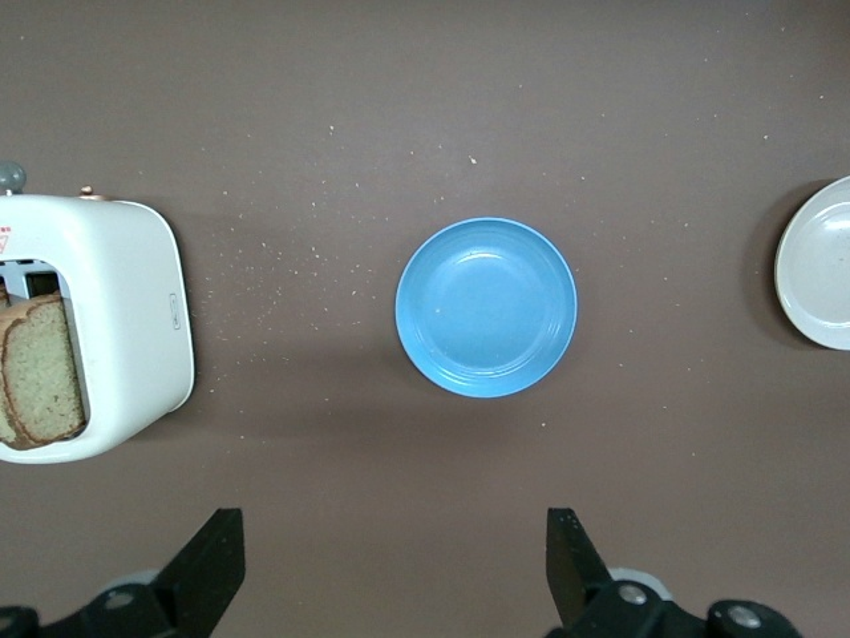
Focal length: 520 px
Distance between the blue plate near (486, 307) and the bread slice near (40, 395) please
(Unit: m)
0.410 meters.

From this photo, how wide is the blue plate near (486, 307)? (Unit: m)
0.197 meters.

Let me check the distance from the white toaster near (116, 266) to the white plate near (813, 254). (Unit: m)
0.704 meters.

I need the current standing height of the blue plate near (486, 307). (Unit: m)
0.021 meters.

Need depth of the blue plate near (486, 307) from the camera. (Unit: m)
0.575 meters.

